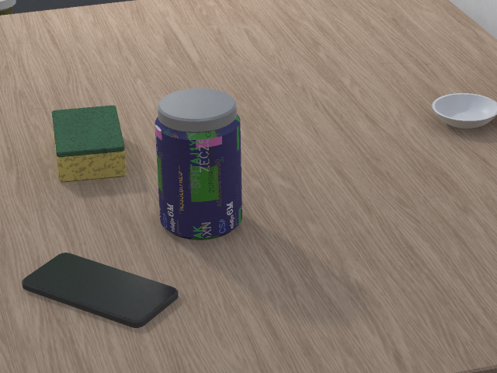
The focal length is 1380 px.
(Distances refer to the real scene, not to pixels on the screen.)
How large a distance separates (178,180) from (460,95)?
44.8cm

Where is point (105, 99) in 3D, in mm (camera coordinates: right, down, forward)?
(-177, -107, 1710)

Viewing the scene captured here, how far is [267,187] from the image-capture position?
1.50 meters

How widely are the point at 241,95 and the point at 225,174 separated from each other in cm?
36.3

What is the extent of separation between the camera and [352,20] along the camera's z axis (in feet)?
6.36

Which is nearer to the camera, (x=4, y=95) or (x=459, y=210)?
(x=459, y=210)

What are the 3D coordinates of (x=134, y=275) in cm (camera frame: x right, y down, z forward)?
(-10.9, 8.5, 132.2)

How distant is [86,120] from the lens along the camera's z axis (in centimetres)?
156.7

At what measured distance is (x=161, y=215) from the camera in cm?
141.0

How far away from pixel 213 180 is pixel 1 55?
0.59m

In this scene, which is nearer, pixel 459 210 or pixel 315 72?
pixel 459 210

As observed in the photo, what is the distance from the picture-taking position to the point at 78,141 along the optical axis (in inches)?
59.87

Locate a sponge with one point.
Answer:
[88, 144]

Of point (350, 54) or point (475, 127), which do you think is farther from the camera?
point (350, 54)

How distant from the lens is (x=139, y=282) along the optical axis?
1311 mm

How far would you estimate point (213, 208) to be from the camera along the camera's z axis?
137.6cm

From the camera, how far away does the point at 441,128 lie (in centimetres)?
162.0

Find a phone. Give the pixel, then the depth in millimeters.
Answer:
(101, 290), 1300 millimeters

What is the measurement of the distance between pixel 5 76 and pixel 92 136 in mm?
300
